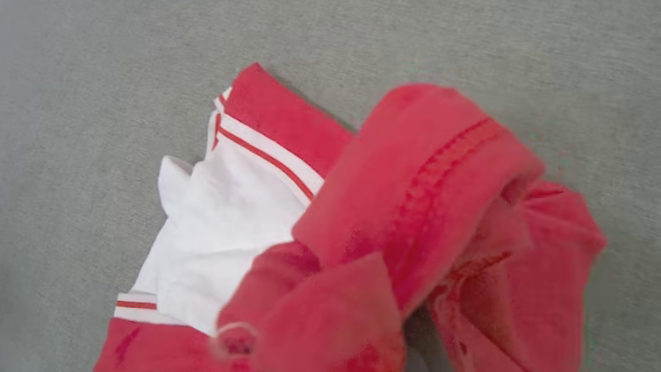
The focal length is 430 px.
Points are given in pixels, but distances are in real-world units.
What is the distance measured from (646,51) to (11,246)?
458 millimetres

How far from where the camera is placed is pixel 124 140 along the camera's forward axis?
0.323 m

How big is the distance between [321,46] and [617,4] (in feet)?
0.575

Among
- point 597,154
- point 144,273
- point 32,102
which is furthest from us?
point 32,102

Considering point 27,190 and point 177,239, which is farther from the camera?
point 27,190

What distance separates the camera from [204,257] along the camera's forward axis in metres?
0.242

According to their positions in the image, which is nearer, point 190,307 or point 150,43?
point 190,307

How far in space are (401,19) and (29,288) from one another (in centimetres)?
33.5

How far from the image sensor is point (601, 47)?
22.0 cm

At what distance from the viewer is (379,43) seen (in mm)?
269

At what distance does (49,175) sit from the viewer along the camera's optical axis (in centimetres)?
34.9

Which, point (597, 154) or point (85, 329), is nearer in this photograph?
point (597, 154)

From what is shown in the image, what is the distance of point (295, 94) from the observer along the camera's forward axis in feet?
0.905

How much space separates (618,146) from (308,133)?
161 mm

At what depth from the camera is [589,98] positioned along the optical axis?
0.213 meters

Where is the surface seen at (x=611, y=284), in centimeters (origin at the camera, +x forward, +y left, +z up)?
(18.6, -12.6, -4.5)

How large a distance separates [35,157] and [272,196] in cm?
24.5

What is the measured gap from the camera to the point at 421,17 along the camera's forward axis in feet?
0.870

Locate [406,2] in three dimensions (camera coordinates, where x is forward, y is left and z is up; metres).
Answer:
(0.274, -0.049, 0.119)

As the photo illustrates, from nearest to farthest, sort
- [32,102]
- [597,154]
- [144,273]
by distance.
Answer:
[597,154]
[144,273]
[32,102]

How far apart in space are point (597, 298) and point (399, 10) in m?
0.199

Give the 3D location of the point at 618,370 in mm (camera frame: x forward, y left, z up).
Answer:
(177, -123, -79)

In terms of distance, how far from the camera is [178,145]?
0.986 ft
